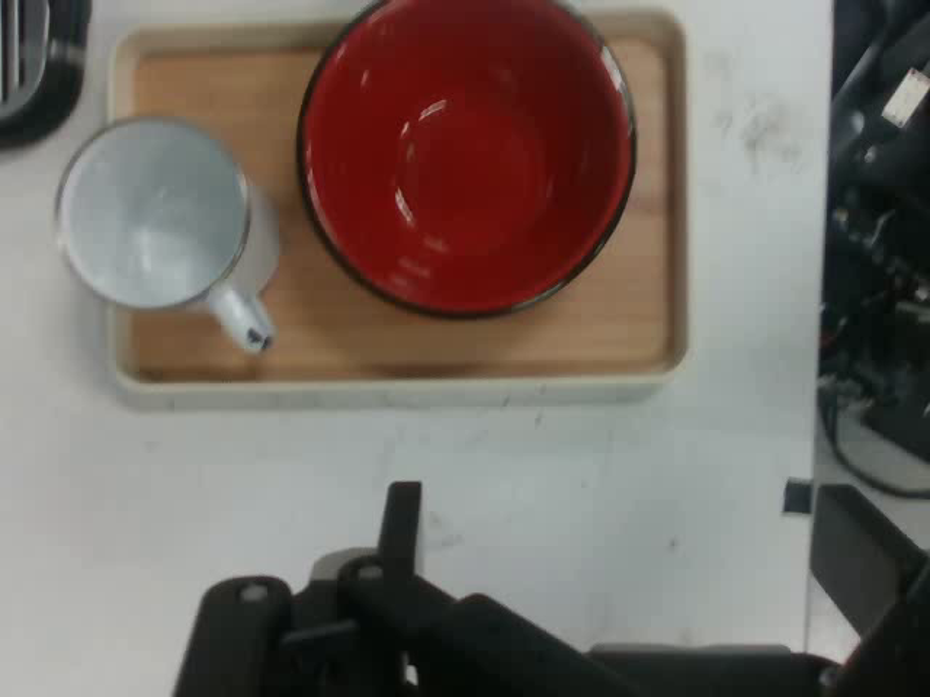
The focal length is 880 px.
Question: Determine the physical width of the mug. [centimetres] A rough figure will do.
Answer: Maybe 10 cm.

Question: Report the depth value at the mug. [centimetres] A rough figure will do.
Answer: Around 41 cm.

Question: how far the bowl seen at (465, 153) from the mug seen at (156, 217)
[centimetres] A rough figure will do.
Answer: Straight line: 16 cm.

